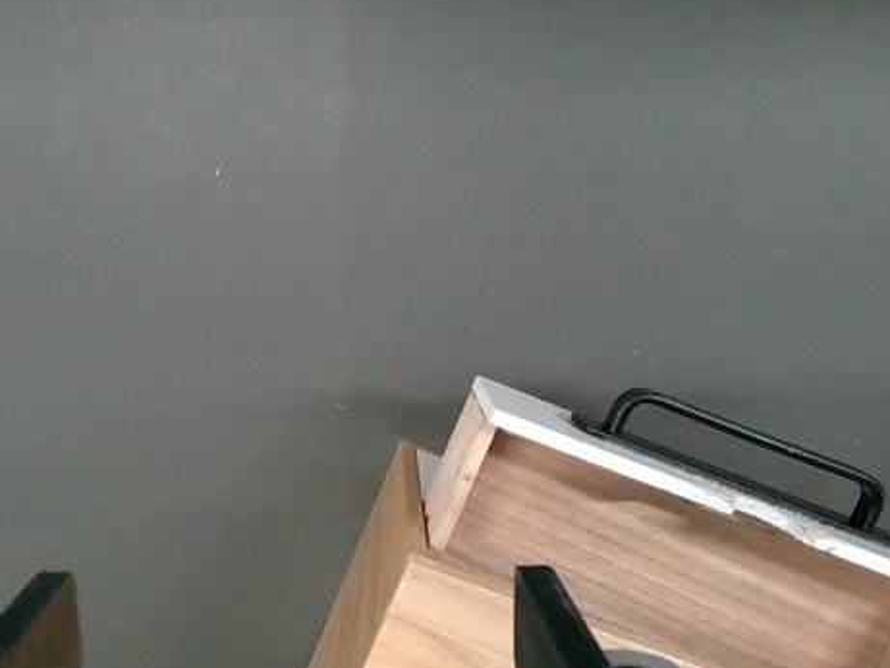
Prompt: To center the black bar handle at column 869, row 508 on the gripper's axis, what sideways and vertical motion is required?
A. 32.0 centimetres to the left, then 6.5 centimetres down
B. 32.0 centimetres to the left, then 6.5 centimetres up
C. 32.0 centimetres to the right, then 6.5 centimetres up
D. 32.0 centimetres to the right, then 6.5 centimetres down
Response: D.

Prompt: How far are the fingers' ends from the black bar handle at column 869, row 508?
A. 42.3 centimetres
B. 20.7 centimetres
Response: A.

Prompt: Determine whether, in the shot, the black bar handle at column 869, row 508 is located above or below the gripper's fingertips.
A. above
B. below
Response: A.

